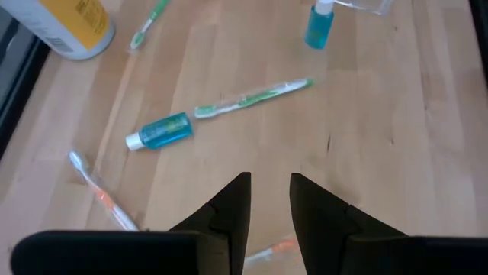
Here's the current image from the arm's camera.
How far should the green-and-white toothbrush at pixel [138, 39] move left/right, up/down and forward/back, in the camera's frame, to reach where the small teal-blue bottle at pixel [170, 129] is?
Right by 7.6 cm, down by 15.5 cm, back by 6.8 cm
I'm curious, is the small teal-blue bottle narrower than 2 cm? Write 1 for yes and 0 for no.
0
